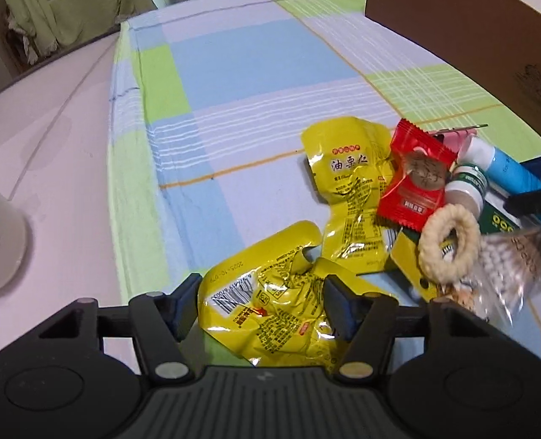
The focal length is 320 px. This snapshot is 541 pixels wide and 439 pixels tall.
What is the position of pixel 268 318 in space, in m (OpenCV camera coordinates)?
(-0.001, 0.046, 0.142)

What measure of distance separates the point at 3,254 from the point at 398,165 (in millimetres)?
289

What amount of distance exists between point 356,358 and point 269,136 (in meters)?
0.203

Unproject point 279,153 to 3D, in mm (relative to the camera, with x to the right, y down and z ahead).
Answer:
(7, -50, 233)

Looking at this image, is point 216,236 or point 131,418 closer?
point 131,418

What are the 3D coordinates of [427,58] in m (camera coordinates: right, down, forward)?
(0.183, -0.183, 0.297)

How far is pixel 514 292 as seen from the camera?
0.151 meters

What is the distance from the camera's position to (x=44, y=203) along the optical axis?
8.96 inches

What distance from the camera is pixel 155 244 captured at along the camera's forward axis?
0.201 m

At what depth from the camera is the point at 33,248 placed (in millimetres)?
206

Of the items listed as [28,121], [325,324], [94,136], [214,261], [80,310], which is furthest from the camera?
[28,121]

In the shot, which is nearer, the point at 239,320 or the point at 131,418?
the point at 131,418

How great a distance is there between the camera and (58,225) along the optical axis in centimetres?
21.6

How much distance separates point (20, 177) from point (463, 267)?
381 millimetres

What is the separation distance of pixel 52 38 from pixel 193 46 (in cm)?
172.6

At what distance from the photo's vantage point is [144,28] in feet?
1.181

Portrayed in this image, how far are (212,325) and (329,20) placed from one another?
37.8cm

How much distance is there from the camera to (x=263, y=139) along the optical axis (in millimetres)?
241

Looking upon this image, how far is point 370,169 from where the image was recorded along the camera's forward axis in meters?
0.196

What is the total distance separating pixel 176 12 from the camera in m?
0.377

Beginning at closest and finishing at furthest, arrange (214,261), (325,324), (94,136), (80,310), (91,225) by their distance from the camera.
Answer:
(80,310) < (325,324) < (214,261) < (91,225) < (94,136)

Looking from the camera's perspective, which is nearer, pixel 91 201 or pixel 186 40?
pixel 91 201

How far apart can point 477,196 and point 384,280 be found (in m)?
0.082
